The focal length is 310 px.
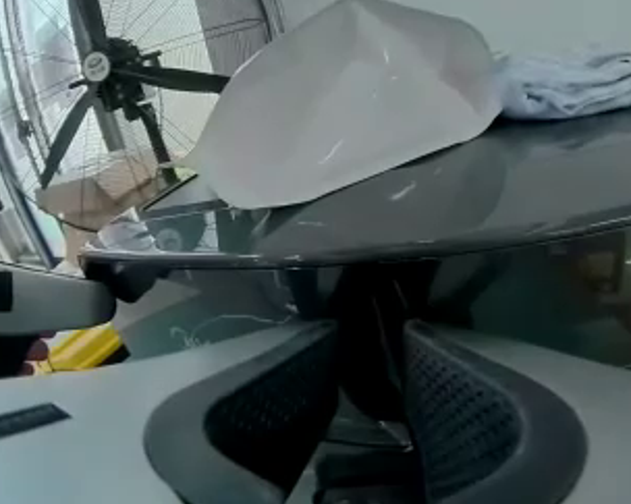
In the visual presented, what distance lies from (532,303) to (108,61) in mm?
778

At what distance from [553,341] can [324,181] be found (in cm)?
11.6

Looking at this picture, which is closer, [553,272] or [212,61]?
[553,272]

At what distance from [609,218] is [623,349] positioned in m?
0.06

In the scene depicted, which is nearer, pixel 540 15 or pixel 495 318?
pixel 495 318

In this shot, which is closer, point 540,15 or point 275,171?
point 275,171

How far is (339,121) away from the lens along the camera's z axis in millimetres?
136

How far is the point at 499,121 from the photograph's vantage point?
0.16 meters

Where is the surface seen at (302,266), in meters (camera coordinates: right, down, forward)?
(-0.005, 0.005, 0.116)

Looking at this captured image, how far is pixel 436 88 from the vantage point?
5.63 inches

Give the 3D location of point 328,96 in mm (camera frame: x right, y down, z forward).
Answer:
(4, -70, 131)

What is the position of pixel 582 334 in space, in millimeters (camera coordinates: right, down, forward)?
(97, 37, 95)

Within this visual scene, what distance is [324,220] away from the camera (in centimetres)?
12.7

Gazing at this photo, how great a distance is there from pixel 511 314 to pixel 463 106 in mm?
118

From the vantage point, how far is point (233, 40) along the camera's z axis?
0.61 m

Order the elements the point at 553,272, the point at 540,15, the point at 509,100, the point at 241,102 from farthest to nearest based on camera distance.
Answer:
the point at 540,15 → the point at 509,100 → the point at 241,102 → the point at 553,272

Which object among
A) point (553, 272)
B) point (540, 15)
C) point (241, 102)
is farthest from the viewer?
point (540, 15)

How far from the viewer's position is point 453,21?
0.13 m

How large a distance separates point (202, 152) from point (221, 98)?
2.3 centimetres

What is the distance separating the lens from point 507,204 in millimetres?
98

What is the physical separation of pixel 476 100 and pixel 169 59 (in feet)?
2.54

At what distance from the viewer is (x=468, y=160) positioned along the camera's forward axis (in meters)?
0.13

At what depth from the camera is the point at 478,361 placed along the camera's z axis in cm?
7.9
